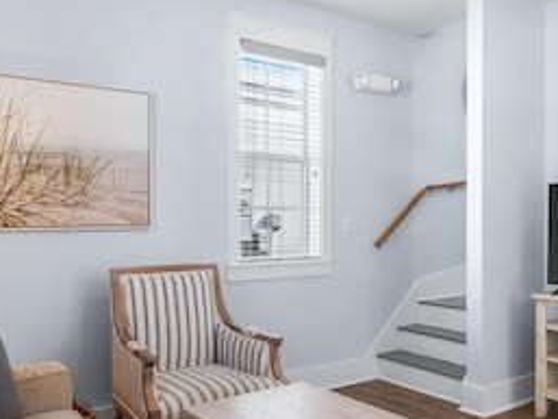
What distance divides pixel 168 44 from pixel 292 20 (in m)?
0.95

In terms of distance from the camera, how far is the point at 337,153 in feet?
14.5

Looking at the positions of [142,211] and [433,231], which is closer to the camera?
[142,211]

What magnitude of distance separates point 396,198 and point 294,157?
3.30 feet

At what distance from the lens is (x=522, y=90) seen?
155 inches

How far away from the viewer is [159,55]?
12.0 ft

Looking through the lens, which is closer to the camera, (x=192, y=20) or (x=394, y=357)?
(x=192, y=20)

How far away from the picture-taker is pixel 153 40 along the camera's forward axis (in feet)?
12.0

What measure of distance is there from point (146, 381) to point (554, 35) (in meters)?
3.47

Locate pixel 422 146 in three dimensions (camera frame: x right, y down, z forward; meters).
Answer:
(1.21, -0.52, 4.89)

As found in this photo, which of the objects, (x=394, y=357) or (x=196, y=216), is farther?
(x=394, y=357)

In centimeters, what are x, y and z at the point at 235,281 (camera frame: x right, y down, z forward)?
(-26, 47, 397)

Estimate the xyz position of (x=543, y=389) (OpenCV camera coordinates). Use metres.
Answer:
(1.65, 1.11, 3.56)

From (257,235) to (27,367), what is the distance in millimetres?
1881

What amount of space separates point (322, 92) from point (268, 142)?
0.58m

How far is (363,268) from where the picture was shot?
4577 millimetres

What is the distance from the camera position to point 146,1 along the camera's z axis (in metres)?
3.63

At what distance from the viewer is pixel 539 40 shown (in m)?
4.08

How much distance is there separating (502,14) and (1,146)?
3.09 m

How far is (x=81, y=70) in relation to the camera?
135 inches

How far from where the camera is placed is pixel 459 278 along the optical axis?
479cm
